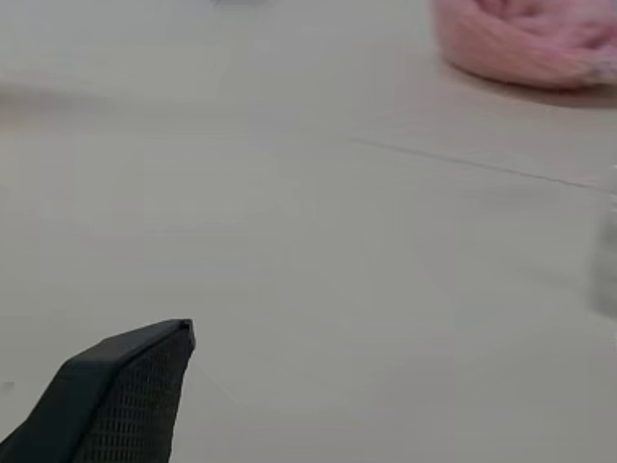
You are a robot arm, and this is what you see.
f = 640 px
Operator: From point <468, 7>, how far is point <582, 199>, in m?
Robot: 0.185 metres
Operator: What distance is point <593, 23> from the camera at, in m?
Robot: 0.411 metres
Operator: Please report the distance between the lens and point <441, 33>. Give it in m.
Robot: 0.457 metres
